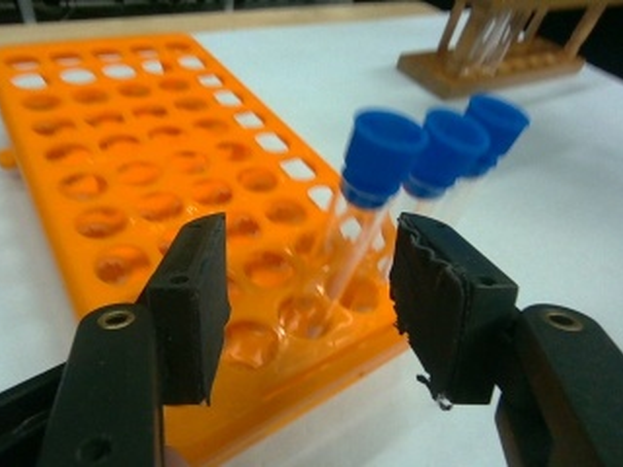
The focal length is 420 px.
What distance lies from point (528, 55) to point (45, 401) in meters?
0.562

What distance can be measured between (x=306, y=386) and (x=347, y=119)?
25.2 cm

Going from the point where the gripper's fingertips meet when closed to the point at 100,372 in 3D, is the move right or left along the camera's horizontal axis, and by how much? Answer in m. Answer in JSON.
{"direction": "left", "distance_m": 0.028}

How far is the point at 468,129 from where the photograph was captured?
4.20 inches

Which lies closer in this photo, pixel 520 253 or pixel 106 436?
pixel 106 436

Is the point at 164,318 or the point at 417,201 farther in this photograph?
the point at 417,201

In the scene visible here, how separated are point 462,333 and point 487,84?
408mm

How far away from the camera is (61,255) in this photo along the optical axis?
0.448 feet

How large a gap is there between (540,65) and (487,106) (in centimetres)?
43.7

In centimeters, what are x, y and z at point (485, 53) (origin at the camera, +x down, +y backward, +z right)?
(-16.9, -41.1, 16.2)

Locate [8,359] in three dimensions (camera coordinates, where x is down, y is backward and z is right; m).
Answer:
(0.049, -0.153, -0.118)

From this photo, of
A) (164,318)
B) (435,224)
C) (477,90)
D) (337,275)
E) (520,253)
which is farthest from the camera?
(477,90)

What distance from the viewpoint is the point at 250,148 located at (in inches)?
7.84

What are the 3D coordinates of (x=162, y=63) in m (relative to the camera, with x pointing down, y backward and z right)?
(-0.102, -0.245, -0.089)

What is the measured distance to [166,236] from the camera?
15.1 cm

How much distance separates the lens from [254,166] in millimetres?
191

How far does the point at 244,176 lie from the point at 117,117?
0.240ft

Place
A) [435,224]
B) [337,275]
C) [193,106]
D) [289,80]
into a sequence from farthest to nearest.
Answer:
[289,80], [193,106], [337,275], [435,224]

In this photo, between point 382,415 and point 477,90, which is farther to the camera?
point 477,90

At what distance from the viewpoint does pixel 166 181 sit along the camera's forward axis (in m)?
0.171

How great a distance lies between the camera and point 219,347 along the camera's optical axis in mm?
88

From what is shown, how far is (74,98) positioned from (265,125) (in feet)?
0.320

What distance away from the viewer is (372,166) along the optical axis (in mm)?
92

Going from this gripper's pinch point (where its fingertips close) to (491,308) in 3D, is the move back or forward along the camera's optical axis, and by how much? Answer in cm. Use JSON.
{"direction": "back", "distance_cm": 4.0}

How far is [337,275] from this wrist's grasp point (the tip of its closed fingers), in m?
0.016

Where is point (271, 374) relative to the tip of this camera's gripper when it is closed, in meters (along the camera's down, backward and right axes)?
(0.034, -0.010, -0.011)

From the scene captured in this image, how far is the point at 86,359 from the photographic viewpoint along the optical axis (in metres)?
0.059
